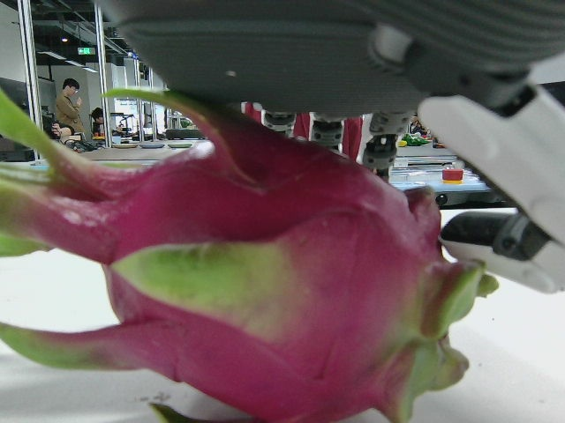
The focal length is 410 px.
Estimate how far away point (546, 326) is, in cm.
21.5
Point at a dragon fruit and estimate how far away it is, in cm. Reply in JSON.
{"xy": [281, 282], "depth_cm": 9.3}
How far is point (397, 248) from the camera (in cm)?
10.2
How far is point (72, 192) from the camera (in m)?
0.100
